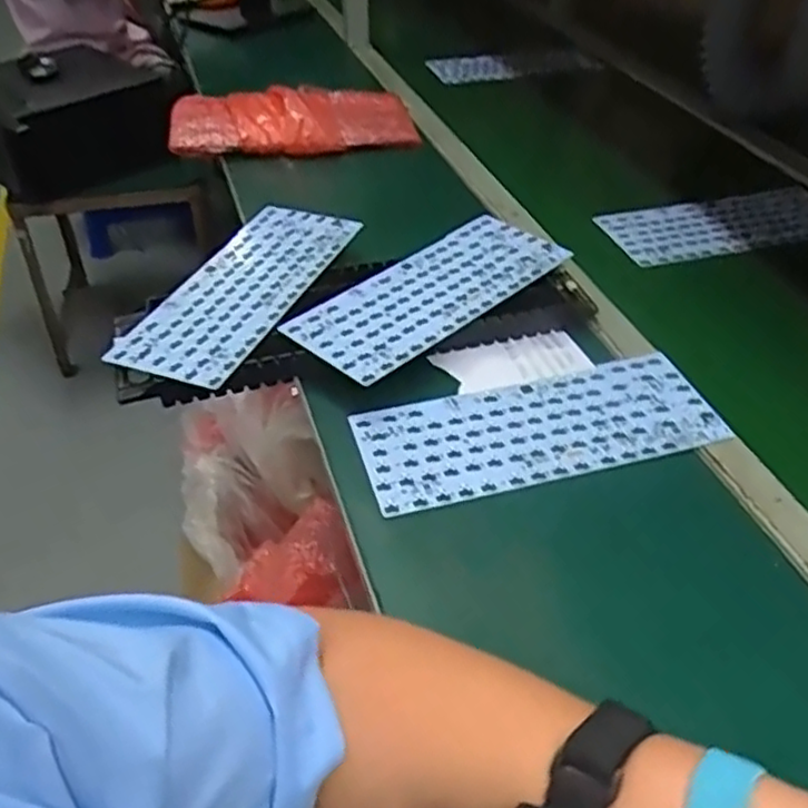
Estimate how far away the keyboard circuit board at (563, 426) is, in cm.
65.8
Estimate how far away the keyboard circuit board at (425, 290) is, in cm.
76.5
